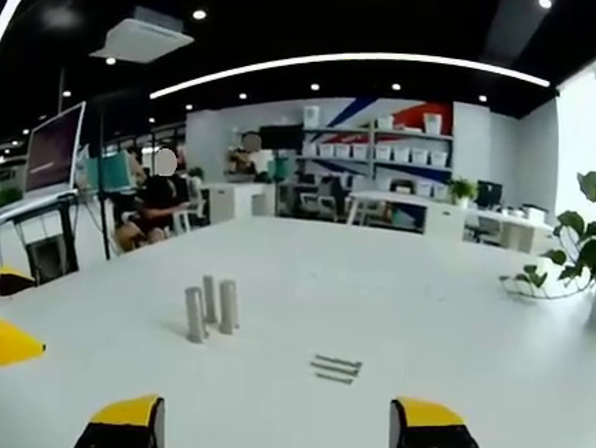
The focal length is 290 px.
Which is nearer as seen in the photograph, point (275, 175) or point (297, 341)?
point (297, 341)

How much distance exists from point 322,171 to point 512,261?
5.055 metres

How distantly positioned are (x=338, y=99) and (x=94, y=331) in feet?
19.714

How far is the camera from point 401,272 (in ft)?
1.984

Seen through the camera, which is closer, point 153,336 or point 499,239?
point 153,336

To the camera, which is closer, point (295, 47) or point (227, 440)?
point (227, 440)

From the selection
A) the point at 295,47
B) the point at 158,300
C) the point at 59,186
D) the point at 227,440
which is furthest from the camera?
the point at 295,47

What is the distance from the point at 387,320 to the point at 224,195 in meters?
3.517

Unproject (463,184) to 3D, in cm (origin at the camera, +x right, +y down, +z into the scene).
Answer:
(193.6, -52.4, 301.0)

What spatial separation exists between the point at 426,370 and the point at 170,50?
398.0 cm

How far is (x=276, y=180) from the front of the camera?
4.509m

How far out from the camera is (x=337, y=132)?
219.31 inches

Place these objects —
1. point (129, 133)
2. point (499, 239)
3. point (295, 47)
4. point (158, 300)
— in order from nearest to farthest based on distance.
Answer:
1. point (158, 300)
2. point (129, 133)
3. point (499, 239)
4. point (295, 47)

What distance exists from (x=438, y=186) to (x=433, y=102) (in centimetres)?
166.1

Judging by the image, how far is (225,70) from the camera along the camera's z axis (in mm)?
4300

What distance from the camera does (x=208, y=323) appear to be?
1.163 feet

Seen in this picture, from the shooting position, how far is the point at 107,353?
25.9cm

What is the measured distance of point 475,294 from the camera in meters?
0.495

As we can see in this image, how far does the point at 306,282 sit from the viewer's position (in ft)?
1.716

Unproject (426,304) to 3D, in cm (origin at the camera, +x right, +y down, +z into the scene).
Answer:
(22.1, 12.7, 44.7)

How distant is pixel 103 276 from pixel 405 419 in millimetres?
589

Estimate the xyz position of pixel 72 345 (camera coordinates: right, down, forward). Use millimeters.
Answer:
(-279, 141, 257)

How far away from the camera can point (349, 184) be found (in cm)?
554.6
